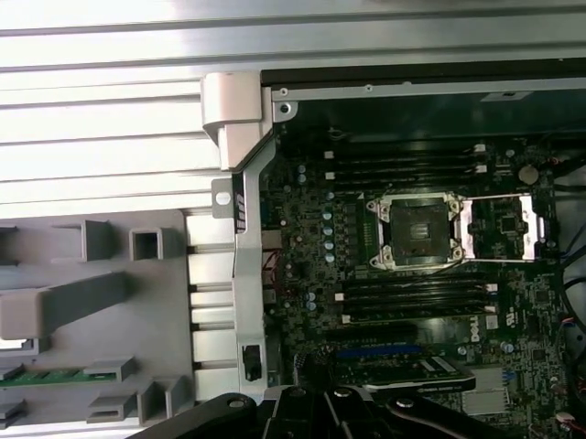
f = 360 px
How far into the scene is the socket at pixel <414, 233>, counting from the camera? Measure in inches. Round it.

14

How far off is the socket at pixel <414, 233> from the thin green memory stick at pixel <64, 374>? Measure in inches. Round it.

14

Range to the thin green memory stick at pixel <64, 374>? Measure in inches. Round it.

14

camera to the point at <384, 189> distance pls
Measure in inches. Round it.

14

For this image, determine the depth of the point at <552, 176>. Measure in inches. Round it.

14

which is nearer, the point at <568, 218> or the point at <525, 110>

point at <525, 110>

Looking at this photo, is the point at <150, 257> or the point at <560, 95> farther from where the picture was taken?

point at <150, 257>

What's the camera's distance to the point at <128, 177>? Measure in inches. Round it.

15

